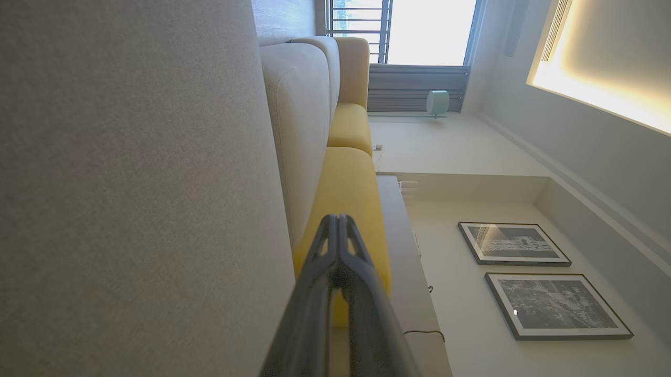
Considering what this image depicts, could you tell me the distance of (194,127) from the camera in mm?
208

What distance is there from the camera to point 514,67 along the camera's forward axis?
9.667 ft

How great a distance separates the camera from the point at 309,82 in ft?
2.951

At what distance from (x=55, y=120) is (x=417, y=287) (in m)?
1.240

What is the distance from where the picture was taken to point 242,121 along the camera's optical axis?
0.981 feet

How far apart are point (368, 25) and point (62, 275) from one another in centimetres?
404.3

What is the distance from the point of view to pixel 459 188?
2.195m

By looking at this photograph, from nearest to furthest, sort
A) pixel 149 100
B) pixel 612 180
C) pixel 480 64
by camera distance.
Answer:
pixel 149 100
pixel 612 180
pixel 480 64

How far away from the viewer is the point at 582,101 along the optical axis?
2.044 metres

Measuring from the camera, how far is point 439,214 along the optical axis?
2077 millimetres

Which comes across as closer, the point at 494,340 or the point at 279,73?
the point at 279,73

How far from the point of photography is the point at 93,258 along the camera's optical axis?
12.9cm

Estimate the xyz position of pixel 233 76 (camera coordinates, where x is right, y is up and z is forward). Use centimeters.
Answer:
(-11.0, 12.1, 27.9)

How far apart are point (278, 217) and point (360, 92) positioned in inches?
103.91

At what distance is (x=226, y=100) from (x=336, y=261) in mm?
242

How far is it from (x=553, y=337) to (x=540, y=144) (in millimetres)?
1974

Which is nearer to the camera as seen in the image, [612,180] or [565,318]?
[565,318]

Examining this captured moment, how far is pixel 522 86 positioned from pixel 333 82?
89.12 inches

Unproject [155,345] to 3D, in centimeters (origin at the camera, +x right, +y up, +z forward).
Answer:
(-12.7, -11.0, 16.9)

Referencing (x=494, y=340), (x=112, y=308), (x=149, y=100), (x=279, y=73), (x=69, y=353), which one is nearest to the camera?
(x=69, y=353)

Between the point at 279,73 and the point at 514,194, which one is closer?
the point at 279,73

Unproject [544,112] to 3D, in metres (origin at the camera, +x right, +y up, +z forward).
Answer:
(2.029, 0.740, 2.446)

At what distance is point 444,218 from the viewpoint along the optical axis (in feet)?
6.651
